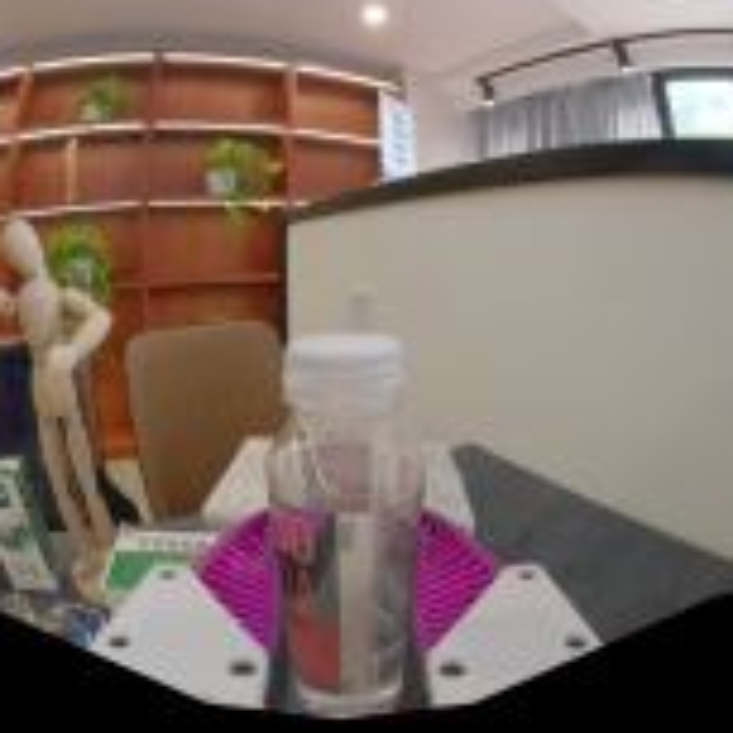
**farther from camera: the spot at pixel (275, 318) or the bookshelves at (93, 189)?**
the spot at pixel (275, 318)

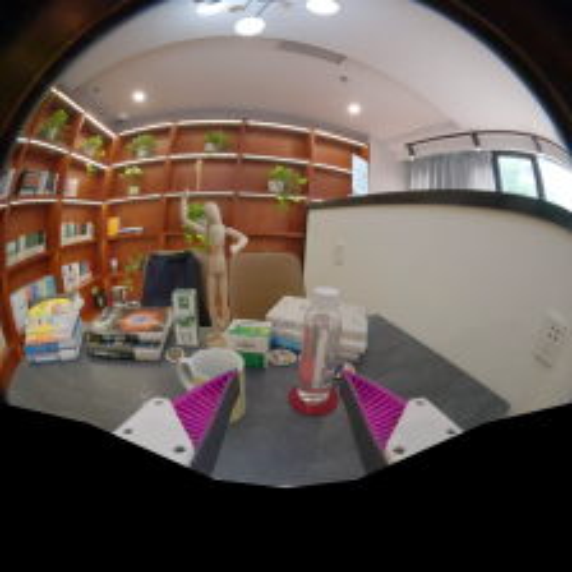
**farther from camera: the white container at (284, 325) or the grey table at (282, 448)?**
the white container

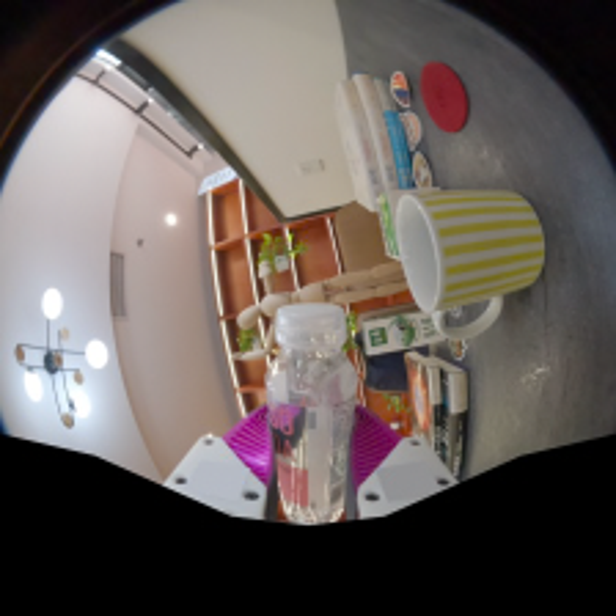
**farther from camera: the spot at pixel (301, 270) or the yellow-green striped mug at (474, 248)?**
the spot at pixel (301, 270)

